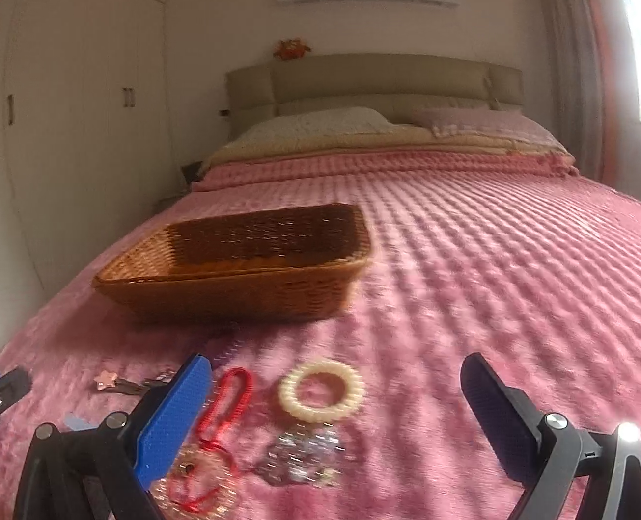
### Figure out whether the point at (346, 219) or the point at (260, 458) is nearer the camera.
The point at (260, 458)

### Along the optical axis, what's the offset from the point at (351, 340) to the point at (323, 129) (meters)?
About 0.922 m

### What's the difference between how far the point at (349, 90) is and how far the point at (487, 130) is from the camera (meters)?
About 0.442 m

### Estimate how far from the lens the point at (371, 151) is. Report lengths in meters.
About 1.096 m

